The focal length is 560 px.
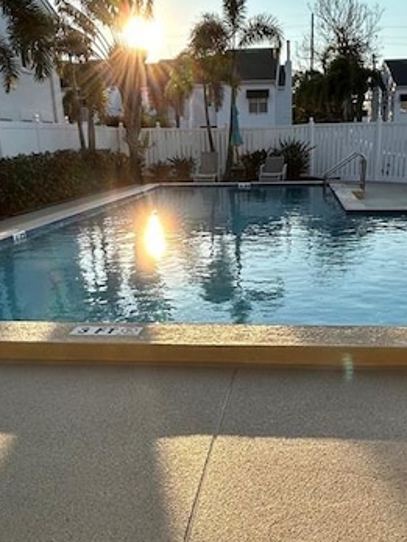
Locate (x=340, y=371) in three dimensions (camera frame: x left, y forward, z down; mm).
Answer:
(-870, 3413, 633)

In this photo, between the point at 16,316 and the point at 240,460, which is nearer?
the point at 240,460

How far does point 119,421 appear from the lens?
2997mm

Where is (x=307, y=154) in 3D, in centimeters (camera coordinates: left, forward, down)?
(-340, 1785, -366)

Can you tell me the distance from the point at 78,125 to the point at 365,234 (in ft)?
33.5

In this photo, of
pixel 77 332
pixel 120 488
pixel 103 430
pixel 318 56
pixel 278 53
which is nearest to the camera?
pixel 120 488

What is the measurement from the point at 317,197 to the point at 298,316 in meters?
9.50

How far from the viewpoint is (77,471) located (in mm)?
2571

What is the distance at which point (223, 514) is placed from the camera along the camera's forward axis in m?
2.20

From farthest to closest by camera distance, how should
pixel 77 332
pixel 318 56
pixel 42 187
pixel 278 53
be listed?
pixel 318 56 → pixel 278 53 → pixel 42 187 → pixel 77 332

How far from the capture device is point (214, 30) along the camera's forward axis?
19293 millimetres

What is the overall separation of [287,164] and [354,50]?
72.0 feet

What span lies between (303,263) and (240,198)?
7.28m

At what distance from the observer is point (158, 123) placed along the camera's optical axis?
30.2 meters

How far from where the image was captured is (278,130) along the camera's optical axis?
60.7ft

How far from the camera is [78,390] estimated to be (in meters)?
3.39

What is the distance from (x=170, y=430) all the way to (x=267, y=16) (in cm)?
2006

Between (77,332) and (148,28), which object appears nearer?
(77,332)

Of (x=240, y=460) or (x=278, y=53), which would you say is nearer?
(x=240, y=460)

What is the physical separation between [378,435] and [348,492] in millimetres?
510

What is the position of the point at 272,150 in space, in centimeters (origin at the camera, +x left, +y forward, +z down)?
(-233, 1851, -392)

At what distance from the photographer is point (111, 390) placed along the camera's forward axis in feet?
11.0

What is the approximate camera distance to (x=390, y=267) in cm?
713
